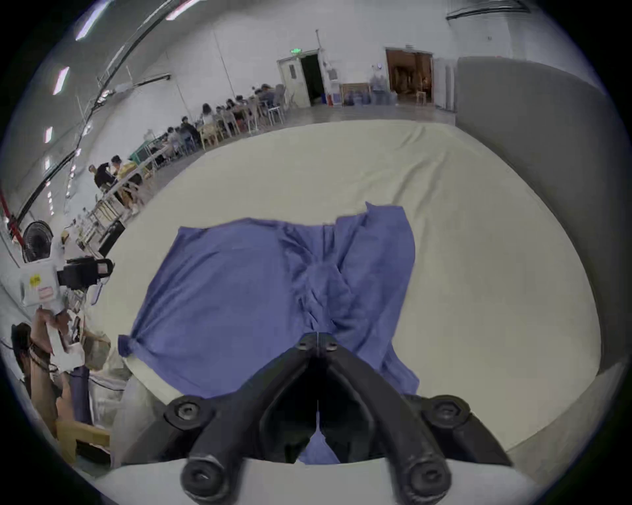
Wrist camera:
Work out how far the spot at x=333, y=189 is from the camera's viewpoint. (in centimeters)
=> 46.5 cm
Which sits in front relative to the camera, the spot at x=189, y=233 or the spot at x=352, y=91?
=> The spot at x=189, y=233
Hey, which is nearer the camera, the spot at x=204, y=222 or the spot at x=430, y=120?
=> The spot at x=204, y=222
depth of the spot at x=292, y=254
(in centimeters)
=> 34.1 cm
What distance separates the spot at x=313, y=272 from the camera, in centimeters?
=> 30.6 cm
